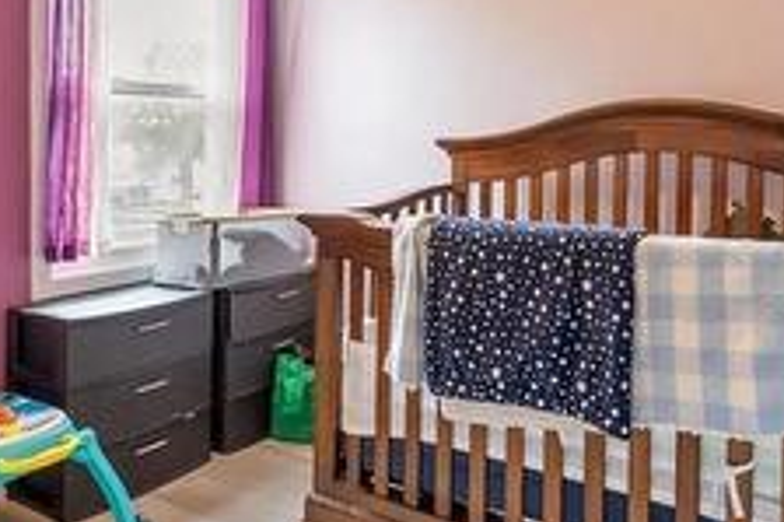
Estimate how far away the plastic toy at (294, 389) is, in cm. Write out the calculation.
Endpoints: (294, 347), (291, 443)
Actual span ≈ 36.3 cm
Span in the image = √((294 - 291)² + (443 - 347)²) = 96 px
Focal length ≈ 730 px
Depth = focal length × actual span / span in the image = 730 × 36.3 / 96 = 276.0 cm
